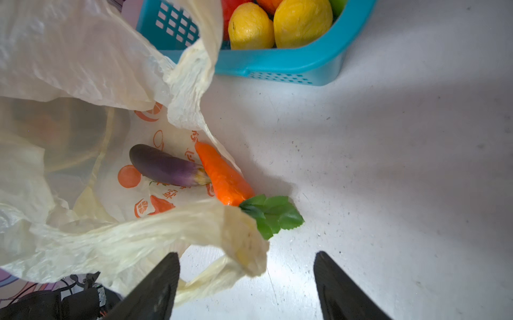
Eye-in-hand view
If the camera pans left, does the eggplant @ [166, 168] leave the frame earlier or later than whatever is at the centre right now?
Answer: later
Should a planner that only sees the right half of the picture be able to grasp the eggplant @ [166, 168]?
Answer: no
